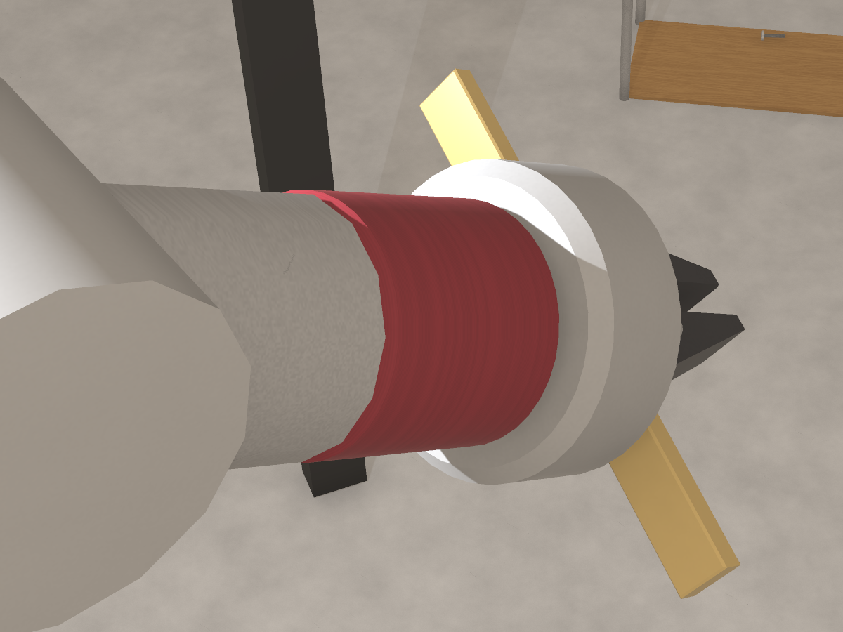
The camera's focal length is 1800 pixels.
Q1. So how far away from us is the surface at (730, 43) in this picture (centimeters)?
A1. Close to 226.3 centimetres.

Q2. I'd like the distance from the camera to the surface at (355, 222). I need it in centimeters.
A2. Close to 31.8 centimetres.

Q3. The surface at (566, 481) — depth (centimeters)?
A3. 177.9 centimetres, roughly.

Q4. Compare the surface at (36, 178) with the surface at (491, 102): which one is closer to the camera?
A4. Pretty sure it's the surface at (36, 178).

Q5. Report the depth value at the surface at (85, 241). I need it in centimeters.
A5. Maybe 24.8 centimetres.

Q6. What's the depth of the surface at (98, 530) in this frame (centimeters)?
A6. 26.7 centimetres, roughly.

